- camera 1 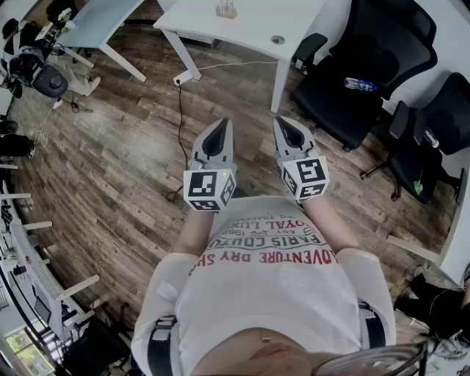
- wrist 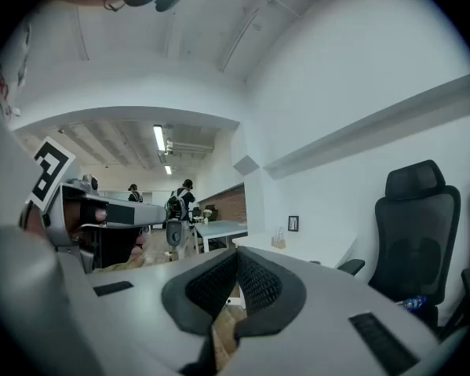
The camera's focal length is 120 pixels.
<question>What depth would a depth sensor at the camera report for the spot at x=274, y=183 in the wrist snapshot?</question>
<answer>approx. 1.33 m</answer>
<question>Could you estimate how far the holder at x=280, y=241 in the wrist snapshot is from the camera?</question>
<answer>approx. 0.70 m</answer>
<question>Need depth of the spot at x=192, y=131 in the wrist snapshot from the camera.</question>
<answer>approx. 2.87 m</answer>
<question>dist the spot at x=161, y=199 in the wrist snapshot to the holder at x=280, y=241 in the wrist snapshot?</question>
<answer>approx. 5.45 m</answer>
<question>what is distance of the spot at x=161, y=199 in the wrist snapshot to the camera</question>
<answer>approx. 4.81 m</answer>
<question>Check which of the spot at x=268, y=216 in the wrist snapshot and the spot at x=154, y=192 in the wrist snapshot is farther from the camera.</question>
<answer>the spot at x=154, y=192 in the wrist snapshot</answer>
